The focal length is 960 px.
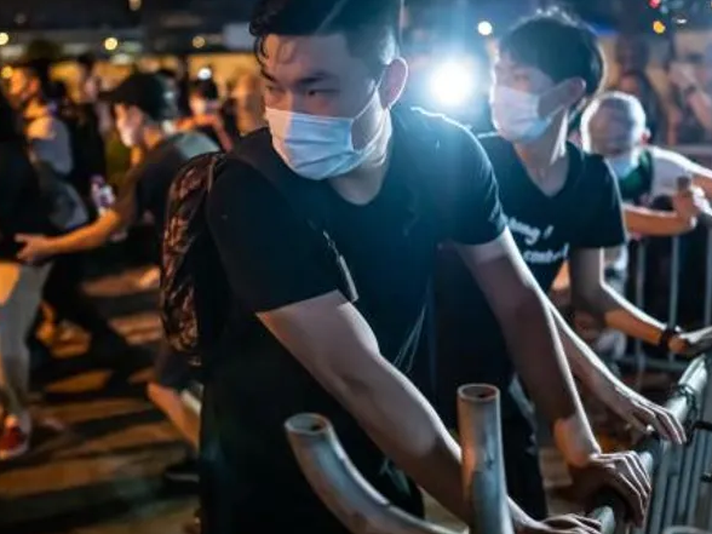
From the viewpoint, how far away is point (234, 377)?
7.17 feet

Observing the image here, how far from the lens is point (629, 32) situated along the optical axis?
9.37 metres

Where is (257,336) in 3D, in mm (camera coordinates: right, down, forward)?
(-216, 151, 2107)

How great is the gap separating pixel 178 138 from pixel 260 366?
2.79 metres

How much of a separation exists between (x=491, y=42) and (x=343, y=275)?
9.36 meters

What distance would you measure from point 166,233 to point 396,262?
543 millimetres

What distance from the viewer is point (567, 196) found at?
124 inches

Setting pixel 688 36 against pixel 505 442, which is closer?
pixel 505 442

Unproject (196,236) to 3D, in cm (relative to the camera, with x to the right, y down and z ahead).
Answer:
(-34, -7, 208)

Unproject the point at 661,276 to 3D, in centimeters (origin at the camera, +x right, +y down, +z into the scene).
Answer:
(199, 6, 634)

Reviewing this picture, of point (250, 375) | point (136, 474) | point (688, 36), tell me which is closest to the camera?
point (250, 375)

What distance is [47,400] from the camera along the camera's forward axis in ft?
21.2

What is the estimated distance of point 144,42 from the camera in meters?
46.3

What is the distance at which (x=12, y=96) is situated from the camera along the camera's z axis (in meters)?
8.52

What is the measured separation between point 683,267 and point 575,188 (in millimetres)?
3426

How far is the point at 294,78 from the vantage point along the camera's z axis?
190cm

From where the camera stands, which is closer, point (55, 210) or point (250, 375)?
point (250, 375)

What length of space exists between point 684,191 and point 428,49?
6.00 metres

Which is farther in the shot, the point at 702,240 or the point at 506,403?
the point at 702,240

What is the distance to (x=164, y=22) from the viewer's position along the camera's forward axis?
192ft

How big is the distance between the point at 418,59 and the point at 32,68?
3.24 m

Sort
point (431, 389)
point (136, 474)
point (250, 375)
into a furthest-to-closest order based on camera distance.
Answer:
point (136, 474) → point (431, 389) → point (250, 375)

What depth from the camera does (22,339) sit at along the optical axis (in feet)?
17.9
